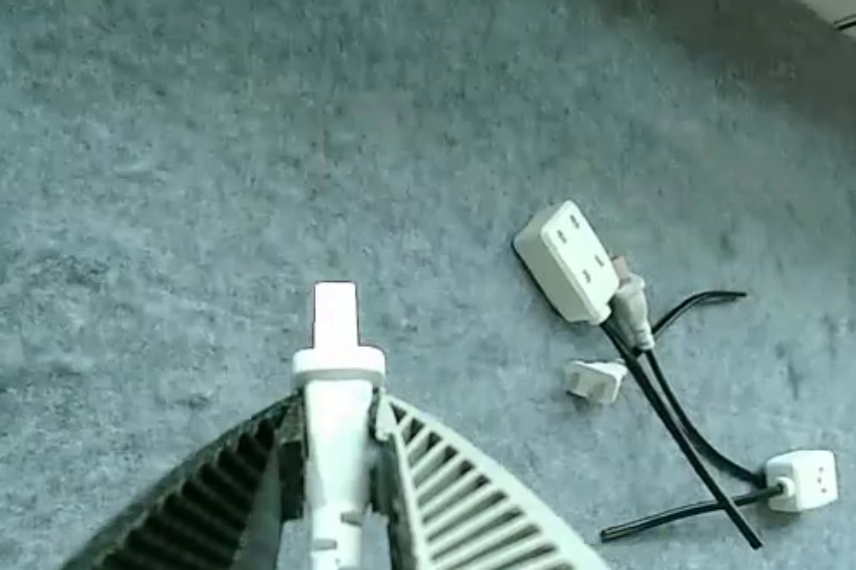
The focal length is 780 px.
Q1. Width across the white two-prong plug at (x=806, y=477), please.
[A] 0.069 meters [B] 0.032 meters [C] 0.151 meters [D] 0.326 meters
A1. [B] 0.032 meters

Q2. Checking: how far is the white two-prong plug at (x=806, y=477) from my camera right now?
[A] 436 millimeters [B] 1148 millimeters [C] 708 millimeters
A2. [A] 436 millimeters

